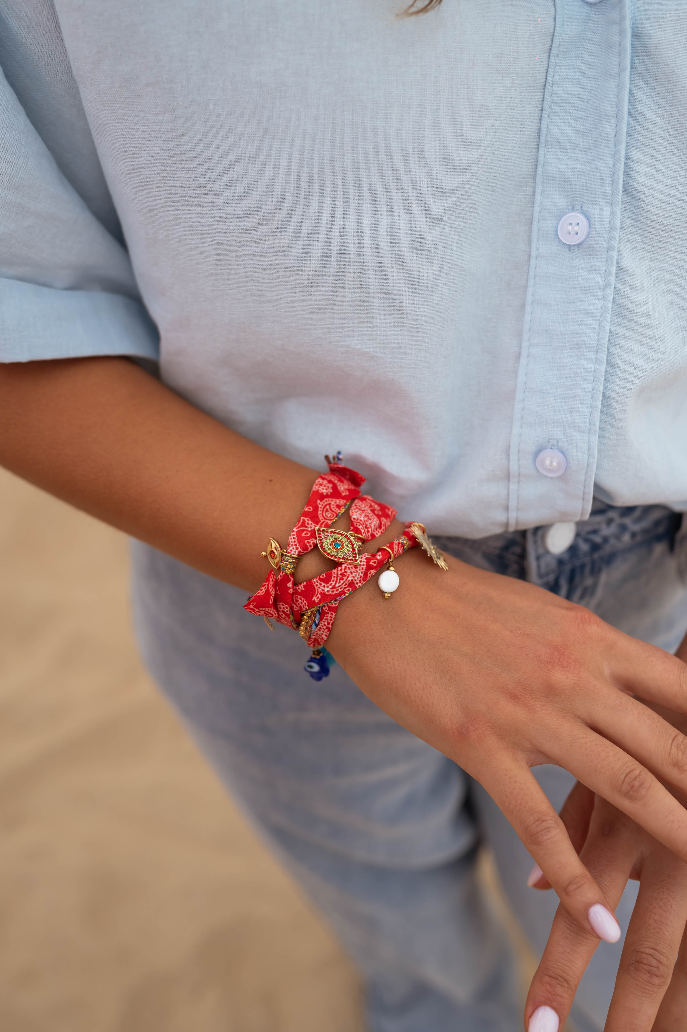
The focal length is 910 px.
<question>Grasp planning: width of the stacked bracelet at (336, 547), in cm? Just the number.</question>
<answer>5.4</answer>
